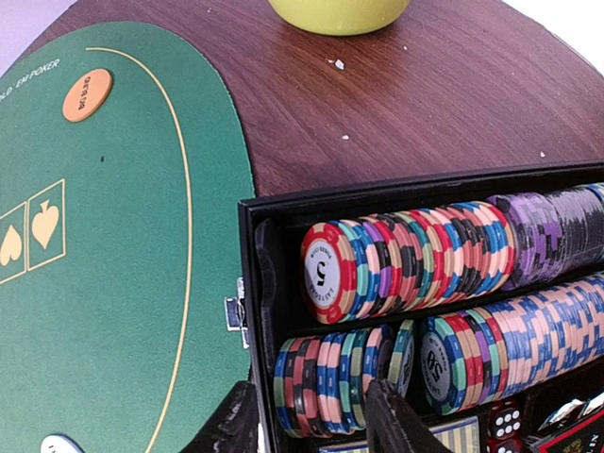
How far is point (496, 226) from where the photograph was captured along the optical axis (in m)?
0.108

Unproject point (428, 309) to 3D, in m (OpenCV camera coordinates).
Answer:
(0.048, 0.033, 0.116)

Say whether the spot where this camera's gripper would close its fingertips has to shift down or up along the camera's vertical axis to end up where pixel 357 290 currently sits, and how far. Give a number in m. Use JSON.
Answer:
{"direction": "up", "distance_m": 0.032}

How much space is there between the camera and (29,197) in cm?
17.7

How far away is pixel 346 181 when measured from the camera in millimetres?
160

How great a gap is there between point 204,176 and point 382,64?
127mm

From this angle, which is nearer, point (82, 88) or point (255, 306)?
point (255, 306)

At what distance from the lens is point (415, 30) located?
188 millimetres

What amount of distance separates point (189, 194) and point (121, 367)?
10.2cm

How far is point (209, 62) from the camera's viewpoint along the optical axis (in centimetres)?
19.3

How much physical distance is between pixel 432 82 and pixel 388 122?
0.045m

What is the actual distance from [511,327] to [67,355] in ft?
0.740

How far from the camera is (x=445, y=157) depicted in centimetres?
15.9

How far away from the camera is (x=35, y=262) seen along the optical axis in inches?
6.38

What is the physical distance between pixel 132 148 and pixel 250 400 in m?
0.163

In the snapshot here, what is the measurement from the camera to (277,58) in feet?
0.616

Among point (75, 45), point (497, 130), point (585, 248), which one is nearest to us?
point (585, 248)

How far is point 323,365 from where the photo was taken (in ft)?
0.326

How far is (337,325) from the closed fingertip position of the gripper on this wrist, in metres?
0.033

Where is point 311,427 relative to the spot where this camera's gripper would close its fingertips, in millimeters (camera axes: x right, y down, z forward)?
(0, 16, 4)

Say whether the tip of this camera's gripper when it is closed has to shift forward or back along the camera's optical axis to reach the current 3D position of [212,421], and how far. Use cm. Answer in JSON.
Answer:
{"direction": "back", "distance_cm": 2.4}

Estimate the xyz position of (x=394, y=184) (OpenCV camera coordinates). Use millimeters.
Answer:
(34, -15, 122)

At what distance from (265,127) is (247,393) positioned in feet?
0.446

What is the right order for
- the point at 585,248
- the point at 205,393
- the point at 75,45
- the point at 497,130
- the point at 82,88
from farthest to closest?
the point at 75,45 → the point at 82,88 → the point at 497,130 → the point at 205,393 → the point at 585,248

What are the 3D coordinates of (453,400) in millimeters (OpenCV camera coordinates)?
(51, 61, 91)

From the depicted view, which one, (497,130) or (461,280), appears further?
(497,130)
